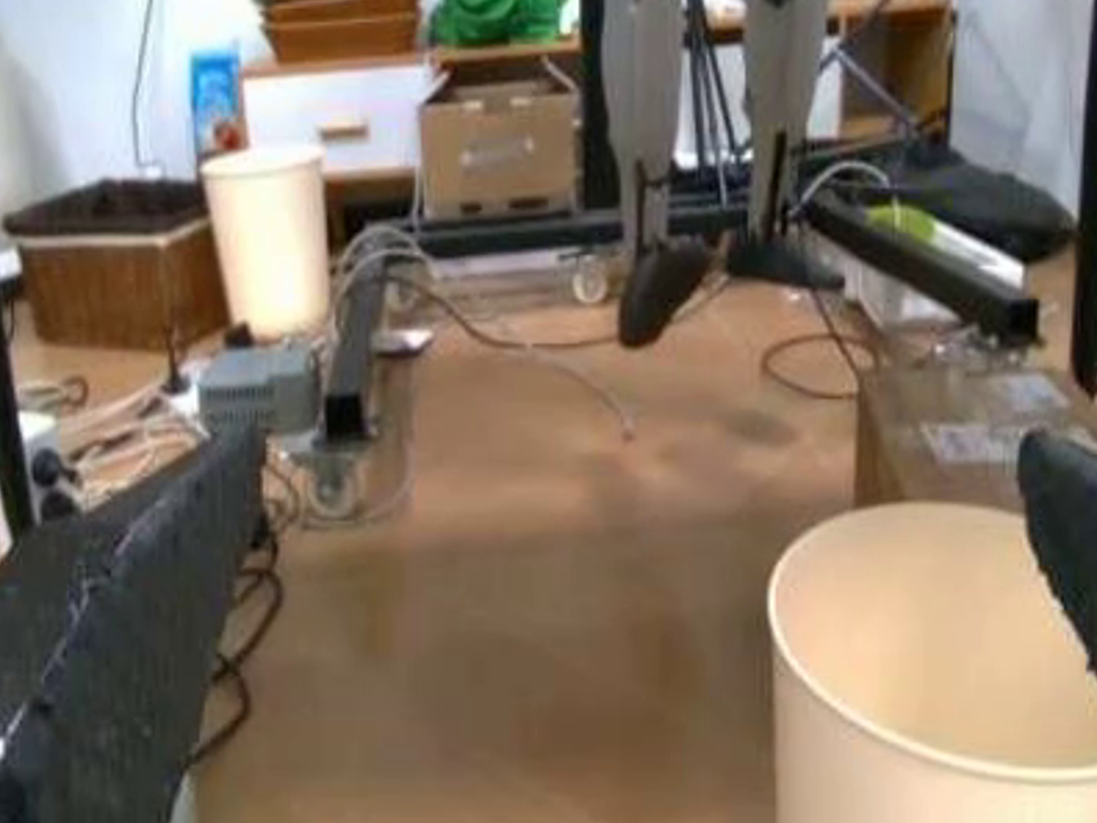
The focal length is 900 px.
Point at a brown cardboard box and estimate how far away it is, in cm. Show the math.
Location: (494, 142)
Edge pixels: (422, 154), (574, 144)
Apparent span = sqrt((574 - 422)^2 + (154 - 144)^2) = 152 px
Physical span ≈ 34.8 cm
Depth = focal length * physical span / apparent span = 900 * 34.8 / 152 = 206.1 cm
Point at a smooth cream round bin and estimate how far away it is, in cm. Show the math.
Location: (267, 189)
Edge pixels: (218, 246), (326, 240)
Apparent span = sqrt((326 - 218)^2 + (246 - 240)^2) = 108 px
Physical span ≈ 21.1 cm
Depth = focal length * physical span / apparent span = 900 * 21.1 / 108 = 175.8 cm
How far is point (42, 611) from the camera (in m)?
0.077
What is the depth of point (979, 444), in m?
0.793
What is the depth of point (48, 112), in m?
2.422
